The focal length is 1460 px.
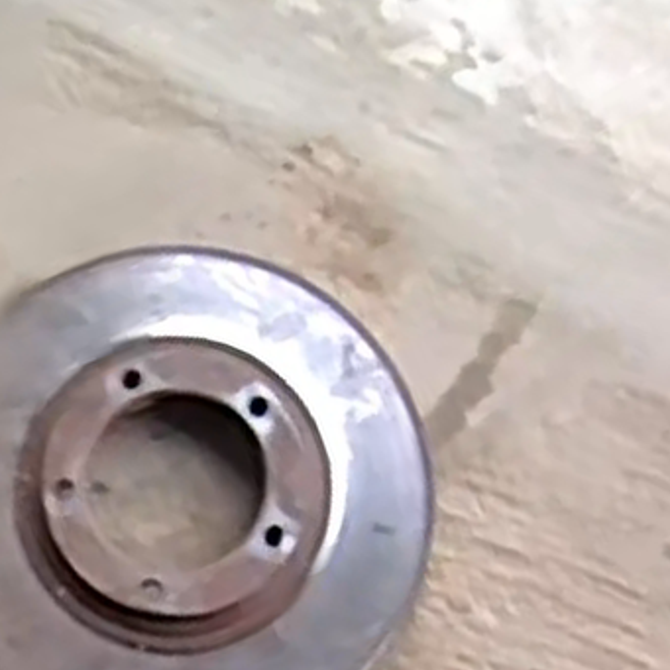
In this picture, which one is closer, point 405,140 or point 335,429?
point 335,429

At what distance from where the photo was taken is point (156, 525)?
0.732 m

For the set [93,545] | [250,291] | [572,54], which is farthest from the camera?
[572,54]

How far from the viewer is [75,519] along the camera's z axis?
685 millimetres

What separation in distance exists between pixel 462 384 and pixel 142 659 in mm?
215

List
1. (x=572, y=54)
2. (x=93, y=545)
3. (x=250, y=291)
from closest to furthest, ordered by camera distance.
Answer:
(x=93, y=545) < (x=250, y=291) < (x=572, y=54)

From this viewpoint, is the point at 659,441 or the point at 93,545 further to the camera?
the point at 659,441

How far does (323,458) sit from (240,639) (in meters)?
0.099

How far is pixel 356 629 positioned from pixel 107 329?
0.197 meters

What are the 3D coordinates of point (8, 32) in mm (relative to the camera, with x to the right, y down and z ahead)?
(-185, -172, 807)

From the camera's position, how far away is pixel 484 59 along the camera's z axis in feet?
2.799

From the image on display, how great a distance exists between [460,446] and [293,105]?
0.708ft

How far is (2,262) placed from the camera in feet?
2.523

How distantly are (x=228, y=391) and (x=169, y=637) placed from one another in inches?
4.74

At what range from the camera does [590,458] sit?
2.529 ft

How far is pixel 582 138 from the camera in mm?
838

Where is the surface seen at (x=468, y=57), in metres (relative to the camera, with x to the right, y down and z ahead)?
(0.077, -0.161, 0.851)

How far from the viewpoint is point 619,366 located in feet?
2.592

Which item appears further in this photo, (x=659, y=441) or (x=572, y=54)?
(x=572, y=54)

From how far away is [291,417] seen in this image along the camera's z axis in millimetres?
724

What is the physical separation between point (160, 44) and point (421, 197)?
0.559 feet

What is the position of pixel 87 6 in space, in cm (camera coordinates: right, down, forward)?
(-14.1, -18.8, 81.5)

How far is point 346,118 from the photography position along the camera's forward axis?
2.709 ft
